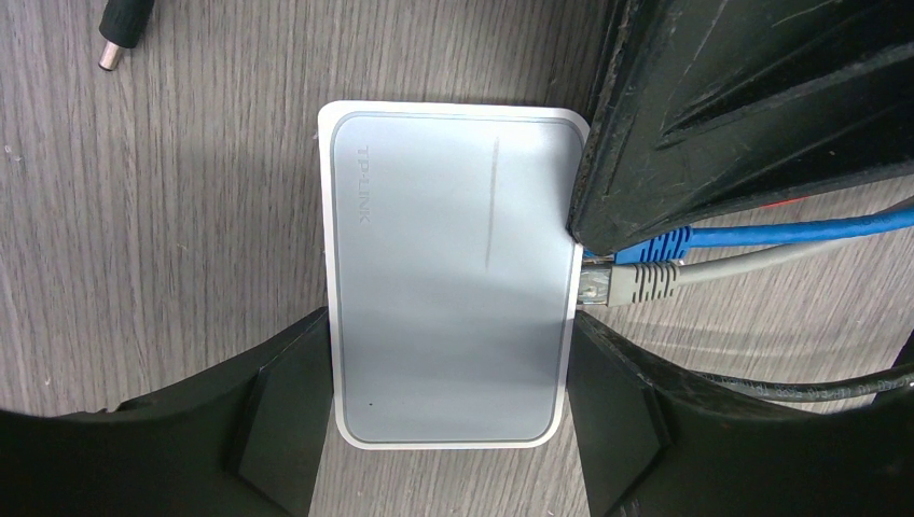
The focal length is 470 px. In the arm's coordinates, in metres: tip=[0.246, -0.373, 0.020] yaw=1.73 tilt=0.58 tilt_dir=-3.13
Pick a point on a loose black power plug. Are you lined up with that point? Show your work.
Loose black power plug: at (119, 32)
Going straight down, the gripper lands at: (446, 316)
Error right in the image ≈ -0.081 m
Error up in the image ≈ 0.082 m
Image right, in the arm's axes = (cos(yaw), sin(yaw)) = (cos(1.73), sin(1.73)) = (-0.159, 0.987)
Image up, in the arm's axes = (-sin(yaw), cos(yaw)) = (-0.987, -0.159)
Move = error right · image right + error up · image up = -0.081 · (-0.159, 0.987) + 0.082 · (-0.987, -0.159) = (-0.068, -0.093) m
Goal = tip + move = (0.246, -0.373) + (-0.068, -0.093) = (0.178, -0.466) m
Length of the move = √((-0.068)² + (-0.093)²) = 0.115 m
Lined up (within 0.02 m)? 0.115 ≥ 0.02, so no
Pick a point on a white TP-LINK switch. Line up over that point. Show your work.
White TP-LINK switch: at (447, 270)
Going straight down, the gripper lands at: (446, 316)
Error right in the image ≈ -0.001 m
Error up in the image ≈ 0.023 m
Image right, in the arm's axes = (cos(yaw), sin(yaw)) = (cos(1.73), sin(1.73)) = (-0.159, 0.987)
Image up, in the arm's axes = (-sin(yaw), cos(yaw)) = (-0.987, -0.159)
Move = error right · image right + error up · image up = -0.001 · (-0.159, 0.987) + 0.023 · (-0.987, -0.159) = (-0.023, -0.005) m
Goal = tip + move = (0.246, -0.373) + (-0.023, -0.005) = (0.223, -0.378) m
Length of the move = √((-0.023)² + (-0.005)²) = 0.024 m
Already lined up (within 0.02 m)? 0.024 ≥ 0.02, so no
